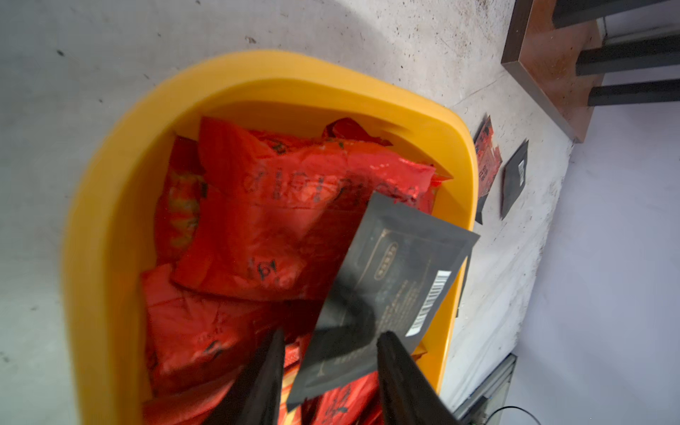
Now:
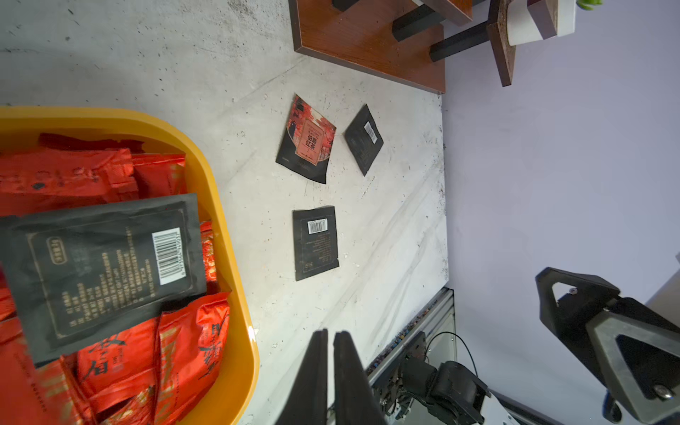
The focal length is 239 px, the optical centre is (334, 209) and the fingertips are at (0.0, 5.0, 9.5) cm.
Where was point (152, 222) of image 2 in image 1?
[445, 256]
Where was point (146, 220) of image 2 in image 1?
[444, 252]
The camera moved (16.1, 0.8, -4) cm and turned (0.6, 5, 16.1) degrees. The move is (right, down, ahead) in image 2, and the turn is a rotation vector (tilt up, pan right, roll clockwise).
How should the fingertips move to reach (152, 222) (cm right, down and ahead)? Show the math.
Same point in image 1: (445, 256)
Lens distortion: small
Corrected for the turn = (445, 256) rotated by (-0.6, -5, -16.1) degrees = (430, 228)
Shift in x = 430 − 152 = 278 px
Pixels from centre = 430 − 334 = 96 px
Depth = (focal length × move right − pixels from centre × move ahead) / shift = (239 × 16.1 − 96 × (-4)) / 278 = (3847.9 − (-384)) / 278 = 4231.9 / 278 = 15.2 cm
Right of the camera = (x − centre x) × depth / focal length = (152 − 334) × 15.2 / 239 = -11.6 cm
Down from the camera = (y − centre y) × depth / focal length = (222 − 209) × 15.2 / 239 = 0.8 cm
From the fingertips = (right, down, depth) − fingertips = (-11.6, 0.8, 15.2) − (0.0, 5.0, 9.5) = (-11.6, -4.2, 5.7) cm
Between the fingers? no
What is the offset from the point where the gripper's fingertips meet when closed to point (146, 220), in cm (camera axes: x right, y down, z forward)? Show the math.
Same point in image 1: (444, 252)
Lens distortion: small
Corrected for the turn = (444, 252) rotated by (-0.6, -5, -16.1) degrees = (428, 225)
Shift in x = 428 − 146 = 282 px
Pixels from centre = 428 − 334 = 94 px
Depth = (focal length × move right − pixels from centre × move ahead) / shift = (239 × 16.1 − 94 × (-4)) / 282 = (3847.9 − (-376)) / 282 = 4223.9 / 282 = 15.0 cm
Right of the camera = (x − centre x) × depth / focal length = (146 − 334) × 15.0 / 239 = -11.8 cm
Down from the camera = (y − centre y) × depth / focal length = (220 − 209) × 15.0 / 239 = 0.7 cm
From the fingertips = (right, down, depth) − fingertips = (-11.8, 0.7, 15.0) − (0.0, 5.0, 9.5) = (-11.8, -4.3, 5.5) cm
Between the fingers? no
